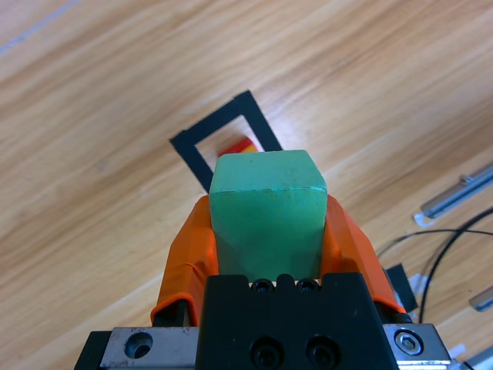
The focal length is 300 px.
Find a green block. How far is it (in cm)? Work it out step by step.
Pixel: (267, 196)
Edge pixels: (211, 217), (325, 213)
Size in the image = sqrt((325 - 211)**2 + (217 - 213)**2) = 114 px
True size ~ 4.1 cm
Distance = focal length * true size / size in the image = 300 * 4.1 / 114 = 10.8 cm
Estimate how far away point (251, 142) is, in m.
0.321
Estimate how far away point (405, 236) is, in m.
0.406
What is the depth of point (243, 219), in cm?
10.9
